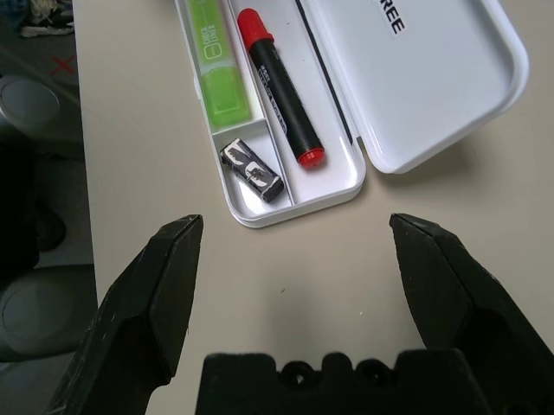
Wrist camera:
From the camera, how far is pixel (x=512, y=119) in inches? A rough figure will do. Answer in JSON.
Answer: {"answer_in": 8}
From the camera, how far is pixel (x=197, y=201) in inches? A rough figure will do. Answer in JSON.
Answer: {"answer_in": 9}
From the camera, how far is pixel (x=249, y=61) in inches? A rough figure will do. Answer in JSON.
Answer: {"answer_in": 9}
From the camera, how far is pixel (x=221, y=264) in inches? A rough figure will do. Answer in JSON.
Answer: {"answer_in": 8}
From the camera, how far is pixel (x=184, y=136) in inches? A rough figure will do. Answer in JSON.
Answer: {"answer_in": 9}
From the camera, how far is pixel (x=18, y=32) in inches? A rough figure will do. Answer in JSON.
Answer: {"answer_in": 46}
